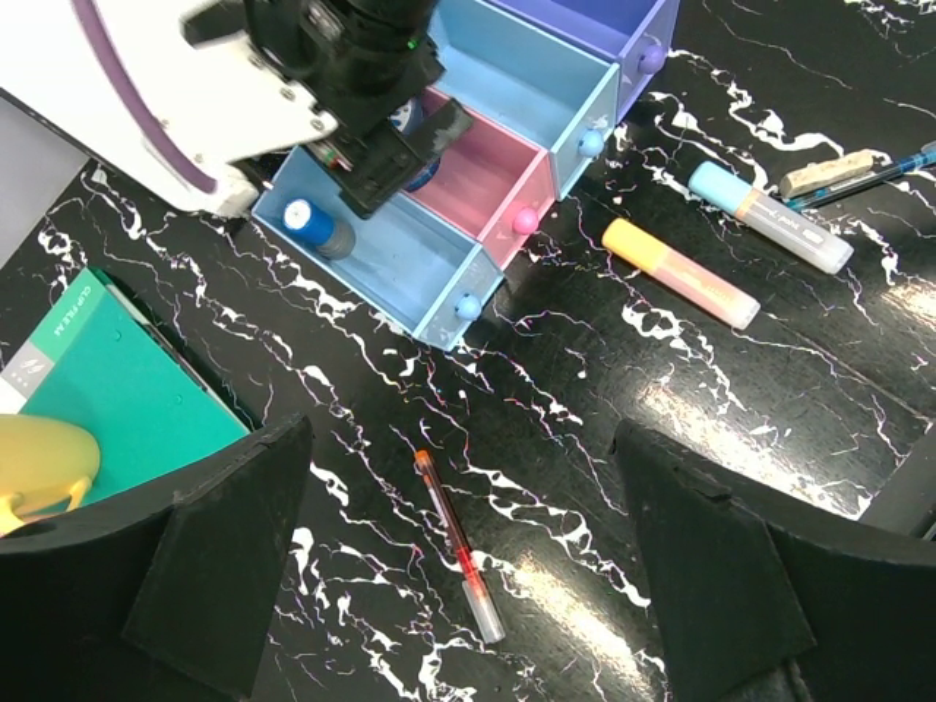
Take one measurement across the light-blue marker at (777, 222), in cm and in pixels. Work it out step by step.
Physical span ~ 11.9 cm
Opposite edges: (694, 172), (845, 263)
Apparent span = sqrt((845 - 694)**2 + (263 - 172)**2) = 176 px
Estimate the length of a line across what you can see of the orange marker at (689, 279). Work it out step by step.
Physical span ~ 11.7 cm
Opposite edges: (608, 229), (752, 318)
Apparent span = sqrt((752 - 608)**2 + (318 - 229)**2) = 169 px
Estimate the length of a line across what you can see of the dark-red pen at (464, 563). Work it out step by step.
Physical span ~ 14.4 cm
Opposite edges: (419, 449), (496, 642)
Apparent span = sqrt((496 - 419)**2 + (642 - 449)**2) = 208 px
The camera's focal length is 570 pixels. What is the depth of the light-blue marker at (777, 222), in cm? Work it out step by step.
Depth = focal length * physical span / apparent span = 570 * 11.9 / 176 = 38.5 cm
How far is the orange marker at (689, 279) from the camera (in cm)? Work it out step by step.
Depth = focal length * physical span / apparent span = 570 * 11.7 / 169 = 39.5 cm
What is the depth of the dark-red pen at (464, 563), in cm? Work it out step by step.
Depth = focal length * physical span / apparent span = 570 * 14.4 / 208 = 39.5 cm
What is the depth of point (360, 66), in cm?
26.2
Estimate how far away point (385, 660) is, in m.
0.412
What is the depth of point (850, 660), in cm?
6.2
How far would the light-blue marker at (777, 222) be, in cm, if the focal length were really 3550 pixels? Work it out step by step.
Depth = focal length * physical span / apparent span = 3550 * 11.9 / 176 = 240.0 cm
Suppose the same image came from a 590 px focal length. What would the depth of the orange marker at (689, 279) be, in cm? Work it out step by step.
Depth = focal length * physical span / apparent span = 590 * 11.7 / 169 = 40.8 cm
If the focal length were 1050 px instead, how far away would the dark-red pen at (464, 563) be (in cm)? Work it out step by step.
Depth = focal length * physical span / apparent span = 1050 * 14.4 / 208 = 72.7 cm
